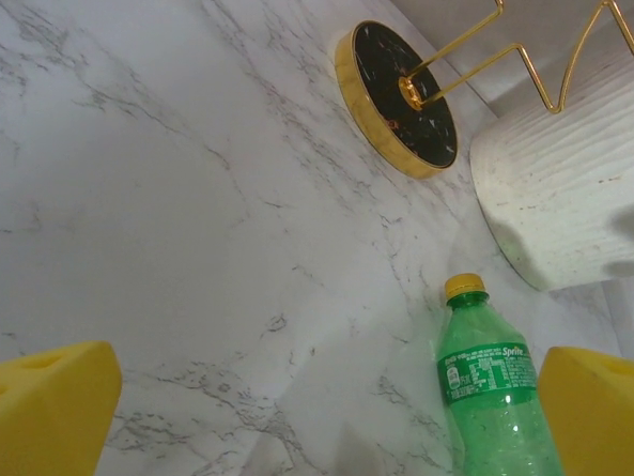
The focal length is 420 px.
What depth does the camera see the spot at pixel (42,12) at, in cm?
About 19 cm.
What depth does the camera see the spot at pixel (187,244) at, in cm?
About 20 cm.
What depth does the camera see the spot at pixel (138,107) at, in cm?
About 21 cm.
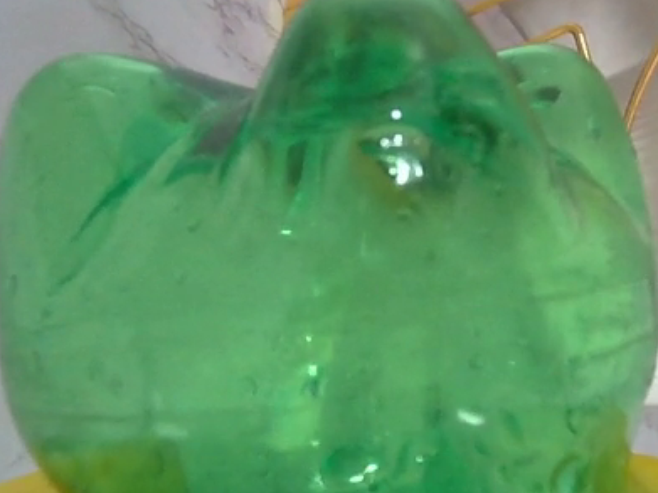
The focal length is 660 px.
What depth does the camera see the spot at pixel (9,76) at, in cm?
About 24 cm.
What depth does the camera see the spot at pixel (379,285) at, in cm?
About 6 cm.
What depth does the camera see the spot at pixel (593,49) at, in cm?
About 56 cm.
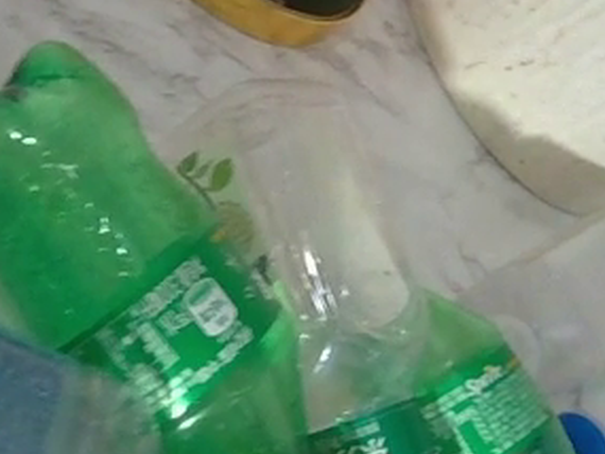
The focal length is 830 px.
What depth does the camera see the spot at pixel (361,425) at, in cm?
About 26 cm.
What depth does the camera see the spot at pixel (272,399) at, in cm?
About 24 cm.
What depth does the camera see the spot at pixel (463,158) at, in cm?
About 47 cm.
